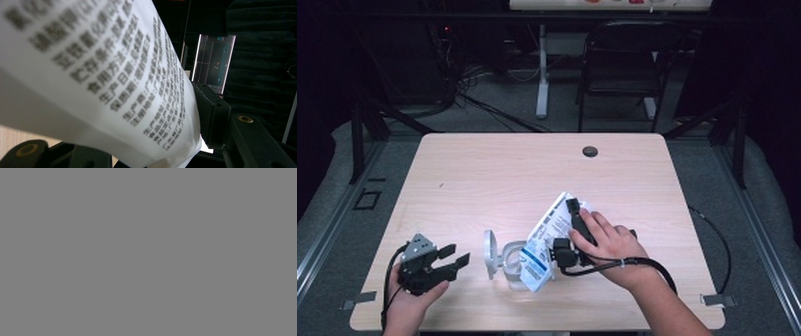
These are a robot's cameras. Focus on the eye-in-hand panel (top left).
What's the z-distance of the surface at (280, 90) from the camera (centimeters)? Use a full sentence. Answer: In this image, the depth of the surface at (280, 90) is roughly 200 cm.
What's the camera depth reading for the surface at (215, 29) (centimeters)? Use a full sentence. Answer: The surface at (215, 29) has a depth from the camera of 169 cm.
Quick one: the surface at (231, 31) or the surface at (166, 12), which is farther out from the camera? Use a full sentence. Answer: Depth comparison of the surface at (166, 12) and the surface at (231, 31): the farther is the surface at (231, 31).
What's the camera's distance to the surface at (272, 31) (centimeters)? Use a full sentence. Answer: The depth of the surface at (272, 31) is 190 cm.
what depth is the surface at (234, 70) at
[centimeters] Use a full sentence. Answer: The surface at (234, 70) is at a depth of 204 cm.
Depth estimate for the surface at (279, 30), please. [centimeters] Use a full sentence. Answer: The surface at (279, 30) has a depth from the camera of 189 cm.
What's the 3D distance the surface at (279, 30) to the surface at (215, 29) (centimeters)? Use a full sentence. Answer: The surface at (215, 29) lies at a distance from the surface at (279, 30) of about 91 cm.
